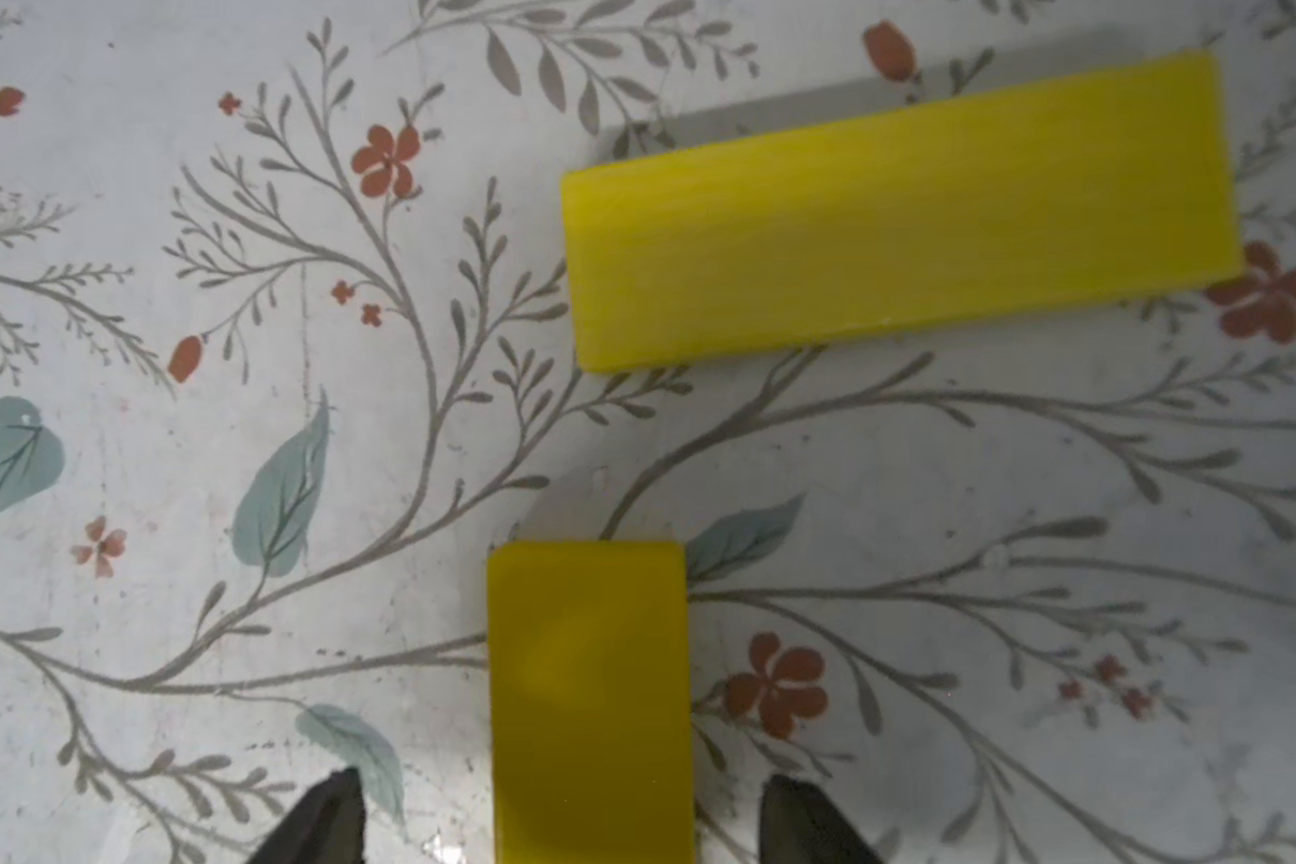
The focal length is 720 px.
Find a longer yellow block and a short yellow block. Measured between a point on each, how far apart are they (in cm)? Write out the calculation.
Longer yellow block: pixel (899, 216), depth ≈ 10.1 cm
Short yellow block: pixel (593, 757), depth ≈ 10.5 cm
Difference across the image ≈ 8.4 cm
Depth difference = 10.5 − 10.1 = 0.4 cm
Distance = √(difference across the image² + depth difference²) = √(8.4² + 0.4²) = 8.4 cm
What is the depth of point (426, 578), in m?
0.126
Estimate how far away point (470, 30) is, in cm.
12.6
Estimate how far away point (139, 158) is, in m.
0.136
